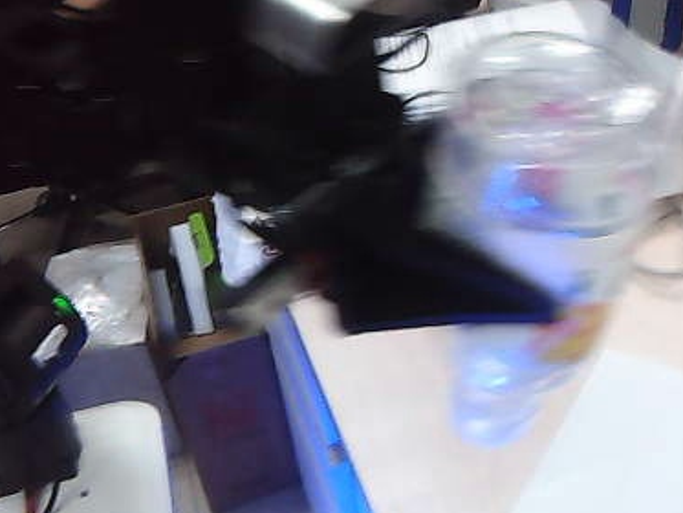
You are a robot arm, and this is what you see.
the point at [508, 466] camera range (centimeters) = 54.4
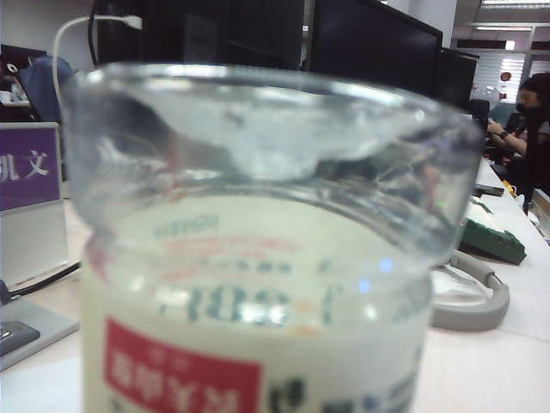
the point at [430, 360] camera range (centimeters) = 34.0
